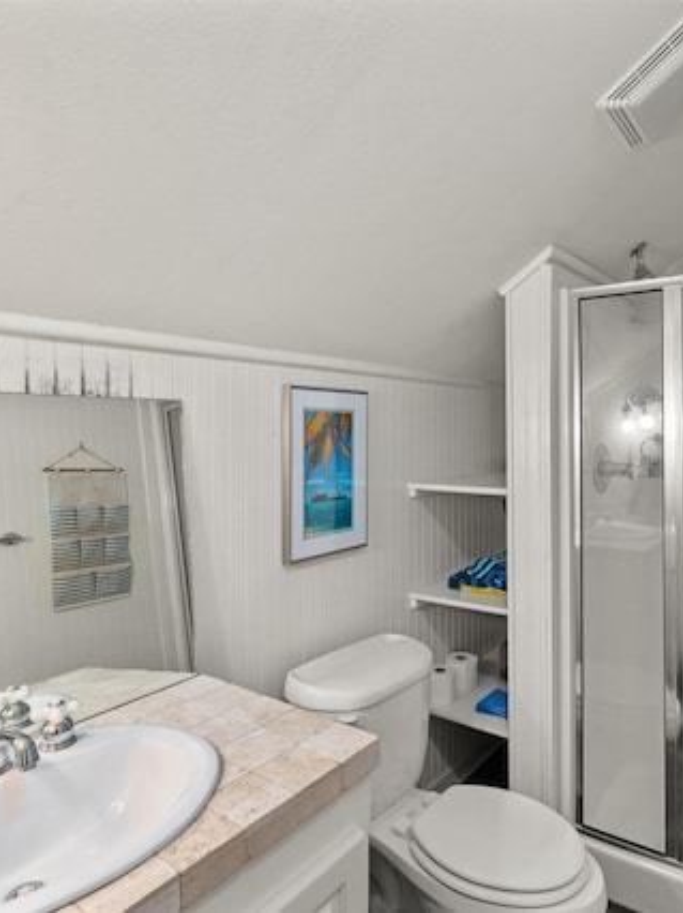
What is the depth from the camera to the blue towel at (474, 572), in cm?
221.7
